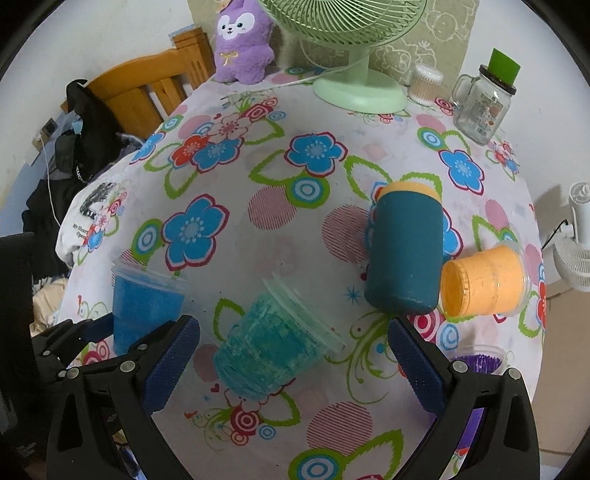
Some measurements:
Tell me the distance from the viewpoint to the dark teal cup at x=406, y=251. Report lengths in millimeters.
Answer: 157 mm
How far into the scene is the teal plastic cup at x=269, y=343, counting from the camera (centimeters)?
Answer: 13.1 cm
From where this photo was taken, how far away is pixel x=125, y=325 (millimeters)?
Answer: 139 mm
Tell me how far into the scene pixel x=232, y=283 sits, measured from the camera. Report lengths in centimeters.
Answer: 21.2 cm
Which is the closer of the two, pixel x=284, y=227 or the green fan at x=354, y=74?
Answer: Pixel x=284, y=227
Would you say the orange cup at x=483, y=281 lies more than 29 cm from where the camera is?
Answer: Nope
